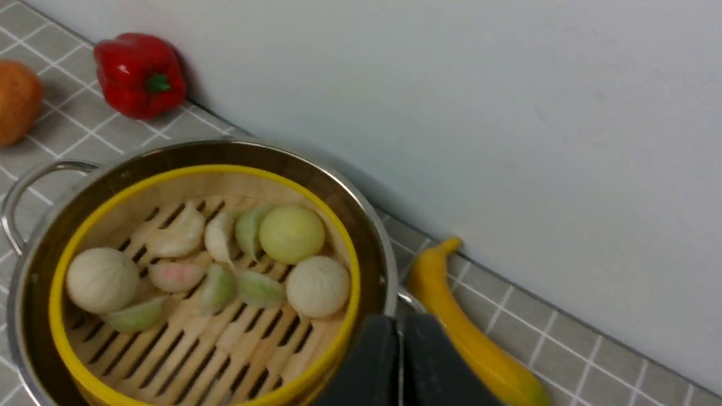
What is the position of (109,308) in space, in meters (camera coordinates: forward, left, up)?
(0.414, 0.174, -0.073)

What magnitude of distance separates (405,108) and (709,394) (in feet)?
1.26

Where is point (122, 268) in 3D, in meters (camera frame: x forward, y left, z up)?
(0.428, 0.171, -0.047)

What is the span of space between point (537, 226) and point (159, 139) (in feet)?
1.22

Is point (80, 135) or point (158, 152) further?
point (80, 135)

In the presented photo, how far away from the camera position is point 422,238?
572 mm

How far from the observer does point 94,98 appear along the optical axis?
0.62 meters

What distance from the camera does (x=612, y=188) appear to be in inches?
16.77

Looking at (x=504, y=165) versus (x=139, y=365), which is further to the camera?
(x=504, y=165)

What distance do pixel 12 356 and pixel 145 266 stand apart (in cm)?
11.2

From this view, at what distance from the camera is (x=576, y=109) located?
38.8 centimetres

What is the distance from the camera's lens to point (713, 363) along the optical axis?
0.53 meters

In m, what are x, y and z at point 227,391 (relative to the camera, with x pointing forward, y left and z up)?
(0.409, 0.092, -0.130)

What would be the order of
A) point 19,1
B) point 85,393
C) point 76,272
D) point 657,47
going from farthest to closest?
point 19,1 > point 76,272 > point 85,393 > point 657,47

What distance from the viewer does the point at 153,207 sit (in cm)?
47.7

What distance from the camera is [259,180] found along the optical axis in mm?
487

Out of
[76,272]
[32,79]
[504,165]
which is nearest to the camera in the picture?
[76,272]

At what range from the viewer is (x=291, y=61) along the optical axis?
19.17 inches

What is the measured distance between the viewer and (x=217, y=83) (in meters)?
0.56

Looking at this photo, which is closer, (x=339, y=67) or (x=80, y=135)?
(x=339, y=67)

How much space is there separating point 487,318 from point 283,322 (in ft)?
0.65

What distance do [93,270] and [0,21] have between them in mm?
417

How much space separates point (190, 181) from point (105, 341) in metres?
0.14
